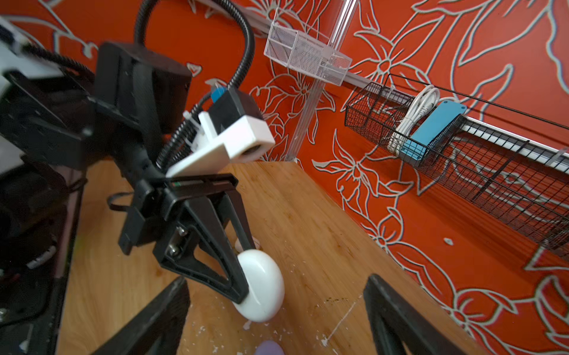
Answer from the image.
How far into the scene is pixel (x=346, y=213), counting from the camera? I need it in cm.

about 72.5 centimetres

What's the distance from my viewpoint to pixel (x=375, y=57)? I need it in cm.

about 65.9 centimetres

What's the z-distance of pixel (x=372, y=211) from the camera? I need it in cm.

about 68.4 centimetres

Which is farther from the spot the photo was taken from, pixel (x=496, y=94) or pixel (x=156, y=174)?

pixel (x=496, y=94)

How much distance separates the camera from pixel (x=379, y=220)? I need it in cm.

about 66.4 centimetres

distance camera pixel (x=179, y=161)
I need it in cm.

about 16.9 centimetres

